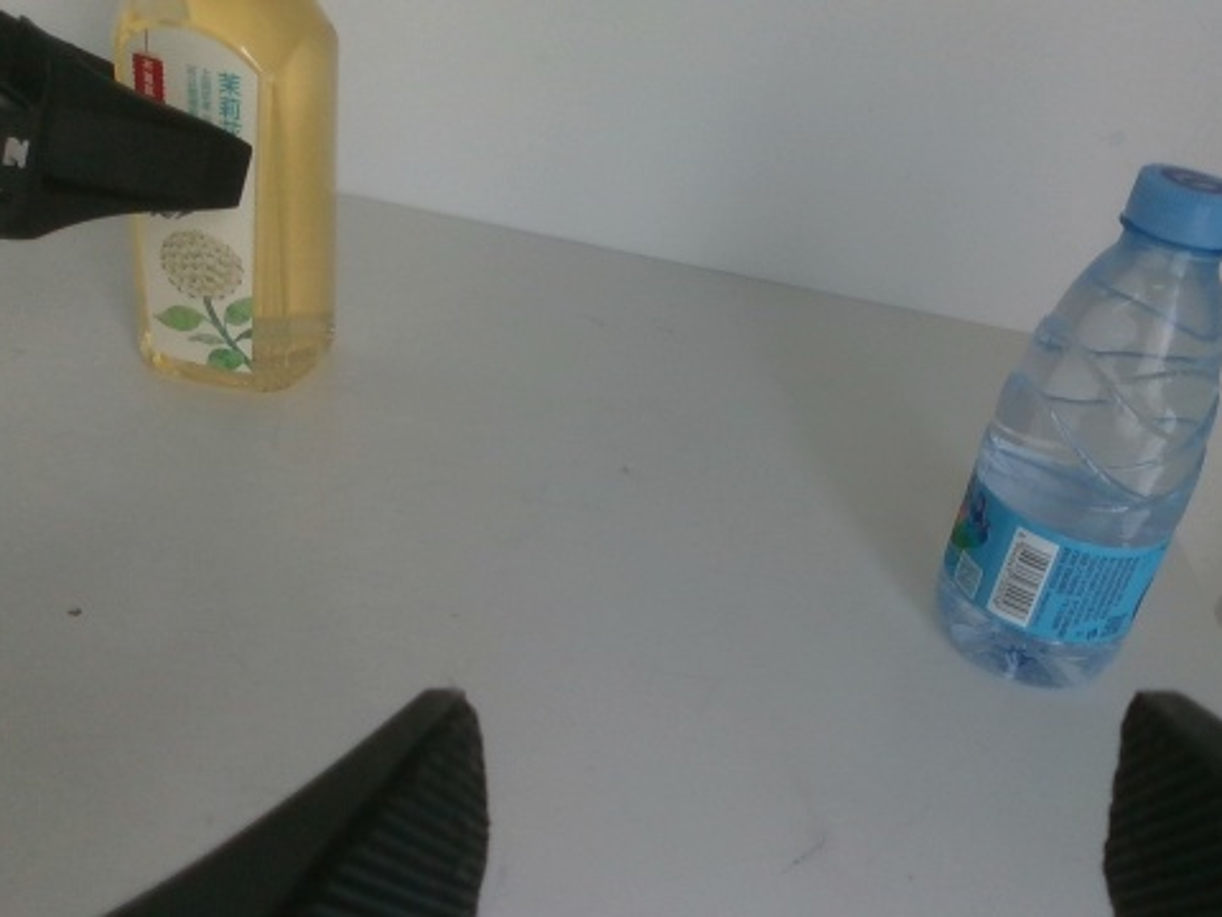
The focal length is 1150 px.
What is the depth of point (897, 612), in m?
0.416
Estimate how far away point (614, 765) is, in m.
0.325
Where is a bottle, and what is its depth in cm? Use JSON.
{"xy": [1111, 396], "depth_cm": 34.1}
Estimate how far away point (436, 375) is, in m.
0.485
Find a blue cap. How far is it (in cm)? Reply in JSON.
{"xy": [1190, 205], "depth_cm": 31.4}
